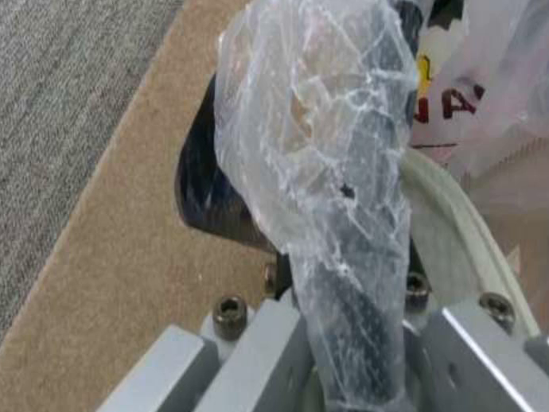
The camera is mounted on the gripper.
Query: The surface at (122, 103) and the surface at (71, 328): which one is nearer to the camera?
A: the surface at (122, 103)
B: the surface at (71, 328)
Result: B
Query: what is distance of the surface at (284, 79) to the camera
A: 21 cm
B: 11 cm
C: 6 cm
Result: B
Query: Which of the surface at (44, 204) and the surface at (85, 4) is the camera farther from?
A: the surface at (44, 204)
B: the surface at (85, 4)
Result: B
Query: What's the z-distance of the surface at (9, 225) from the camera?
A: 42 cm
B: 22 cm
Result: A
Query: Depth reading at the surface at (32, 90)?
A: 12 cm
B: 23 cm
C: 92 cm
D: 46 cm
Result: D
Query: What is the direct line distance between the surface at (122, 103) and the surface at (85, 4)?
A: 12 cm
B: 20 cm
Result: A
